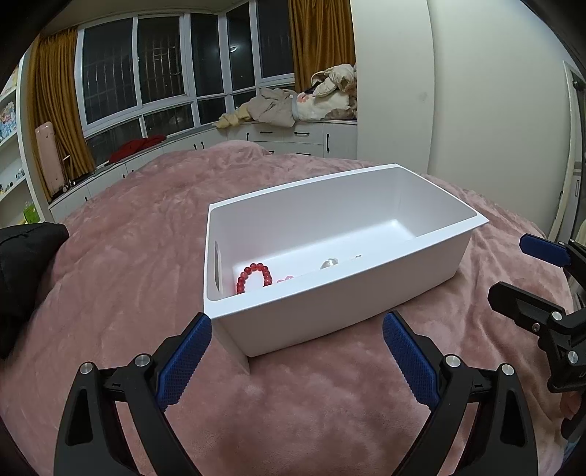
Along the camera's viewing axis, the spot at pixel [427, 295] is 9.1 inches out.
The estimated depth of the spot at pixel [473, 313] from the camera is 7.7 inches.
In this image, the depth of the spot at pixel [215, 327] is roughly 5.9 inches.
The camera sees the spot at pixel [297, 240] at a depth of 12.9 inches.
